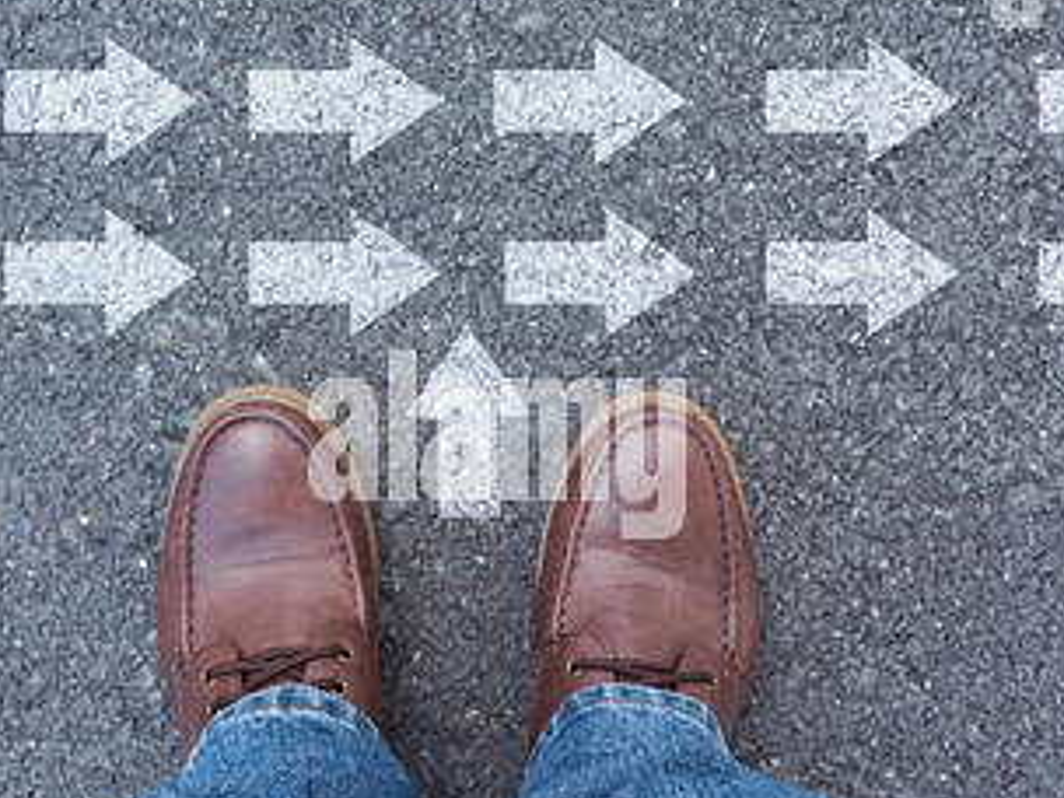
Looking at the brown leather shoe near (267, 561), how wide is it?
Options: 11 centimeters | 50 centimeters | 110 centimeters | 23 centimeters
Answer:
11 centimeters
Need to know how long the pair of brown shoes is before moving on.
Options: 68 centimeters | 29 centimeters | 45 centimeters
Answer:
29 centimeters
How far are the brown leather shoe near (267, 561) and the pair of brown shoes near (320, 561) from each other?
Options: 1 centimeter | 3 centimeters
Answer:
3 centimeters
